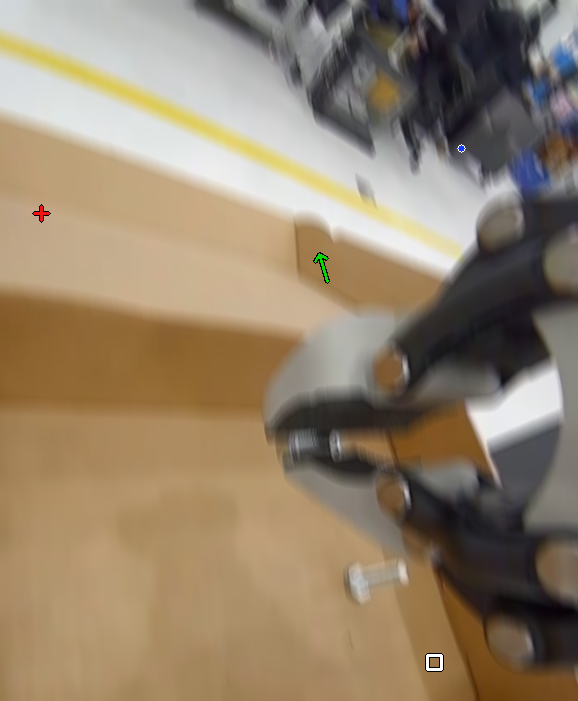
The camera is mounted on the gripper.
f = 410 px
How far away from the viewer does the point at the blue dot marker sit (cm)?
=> ~390.2 cm
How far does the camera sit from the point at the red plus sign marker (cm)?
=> ~26.2 cm
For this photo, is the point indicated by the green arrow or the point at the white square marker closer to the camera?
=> the point at the white square marker
